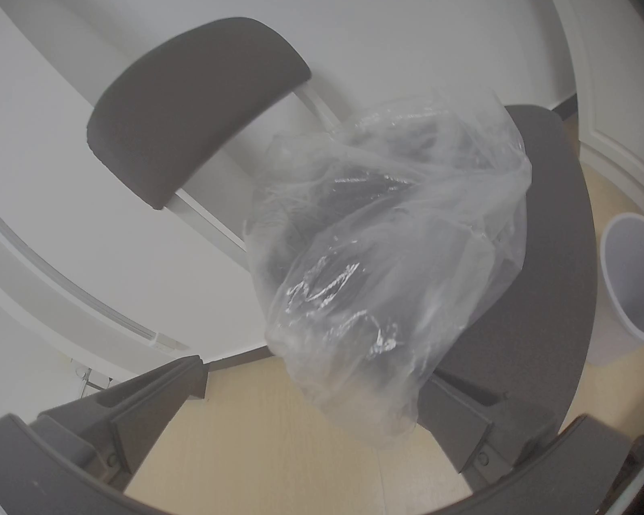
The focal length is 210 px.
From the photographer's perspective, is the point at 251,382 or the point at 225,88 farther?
the point at 251,382

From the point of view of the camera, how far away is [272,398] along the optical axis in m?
0.635

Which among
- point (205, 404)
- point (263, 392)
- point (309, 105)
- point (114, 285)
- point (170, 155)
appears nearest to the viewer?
point (170, 155)

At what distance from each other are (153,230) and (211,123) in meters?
0.253

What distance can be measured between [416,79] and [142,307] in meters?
1.071

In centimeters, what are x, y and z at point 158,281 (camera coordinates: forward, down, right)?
(44.2, 6.5, -42.1)

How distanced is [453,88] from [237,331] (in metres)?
1.018

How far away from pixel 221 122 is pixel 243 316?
0.493 metres

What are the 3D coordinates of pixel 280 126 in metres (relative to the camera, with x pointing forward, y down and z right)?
(0.490, -0.351, -0.104)

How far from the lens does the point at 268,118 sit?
470 mm

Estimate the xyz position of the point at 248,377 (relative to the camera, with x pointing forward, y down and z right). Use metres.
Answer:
(0.747, 0.493, -0.290)

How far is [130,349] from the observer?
594 millimetres

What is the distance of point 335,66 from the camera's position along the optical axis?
410 mm

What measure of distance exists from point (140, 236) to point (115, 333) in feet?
1.929

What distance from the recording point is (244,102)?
264 millimetres

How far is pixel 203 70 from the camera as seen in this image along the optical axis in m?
0.212

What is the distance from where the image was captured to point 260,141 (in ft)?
1.666

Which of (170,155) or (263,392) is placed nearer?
(170,155)

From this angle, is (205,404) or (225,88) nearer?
(225,88)

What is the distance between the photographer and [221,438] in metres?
0.601

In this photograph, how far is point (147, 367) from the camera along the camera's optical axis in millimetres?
634

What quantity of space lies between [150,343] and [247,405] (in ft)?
1.477

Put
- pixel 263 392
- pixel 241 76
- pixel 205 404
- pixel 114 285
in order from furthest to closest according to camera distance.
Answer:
1. pixel 205 404
2. pixel 263 392
3. pixel 114 285
4. pixel 241 76
